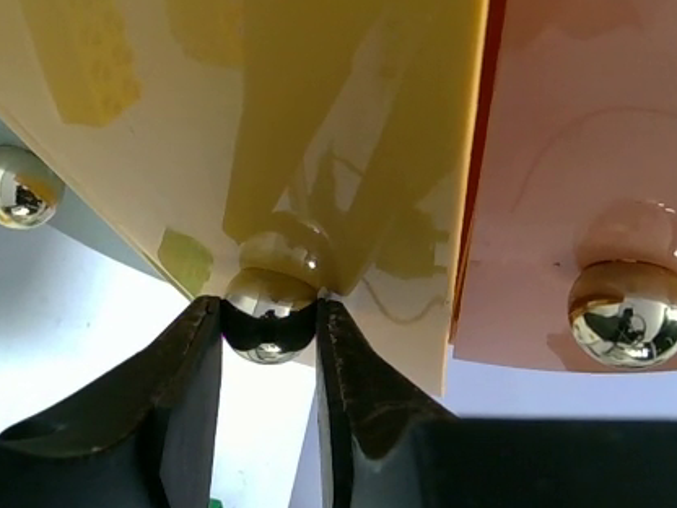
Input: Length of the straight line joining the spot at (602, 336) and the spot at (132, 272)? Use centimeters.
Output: 26.6 cm
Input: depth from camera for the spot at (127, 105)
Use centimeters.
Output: 10.0 cm
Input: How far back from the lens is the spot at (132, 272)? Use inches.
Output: 13.5 in
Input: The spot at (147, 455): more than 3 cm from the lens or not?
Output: Yes
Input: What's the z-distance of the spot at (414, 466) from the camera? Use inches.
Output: 1.6 in
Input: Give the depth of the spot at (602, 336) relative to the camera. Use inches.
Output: 5.3 in
